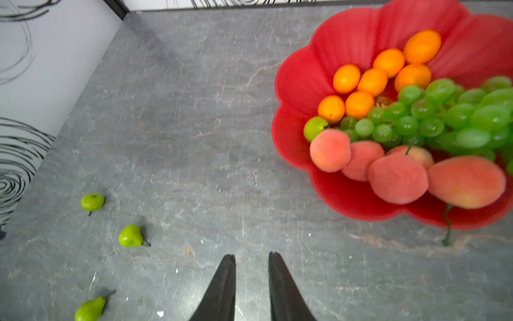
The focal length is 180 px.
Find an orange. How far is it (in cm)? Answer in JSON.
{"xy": [346, 78], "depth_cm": 23.5}
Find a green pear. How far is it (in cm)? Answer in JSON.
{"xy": [89, 311], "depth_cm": 25.9}
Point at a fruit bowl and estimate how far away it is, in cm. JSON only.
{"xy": [440, 17], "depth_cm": 20.2}
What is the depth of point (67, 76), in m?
0.49
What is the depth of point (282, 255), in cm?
22.4
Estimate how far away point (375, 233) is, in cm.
20.2
